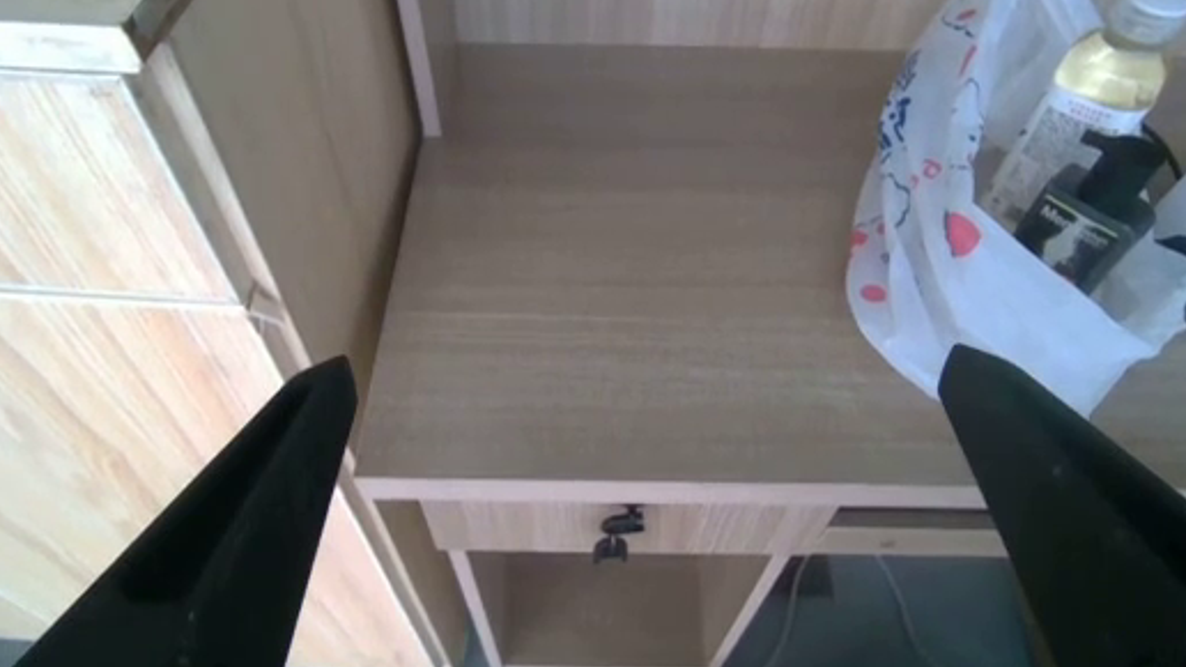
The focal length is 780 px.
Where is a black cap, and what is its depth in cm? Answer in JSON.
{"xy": [1134, 155], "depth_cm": 42.7}
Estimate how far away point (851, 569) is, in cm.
116.2
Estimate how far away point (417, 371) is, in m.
0.50
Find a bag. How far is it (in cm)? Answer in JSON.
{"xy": [950, 288], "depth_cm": 45.7}
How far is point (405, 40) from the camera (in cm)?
58.3
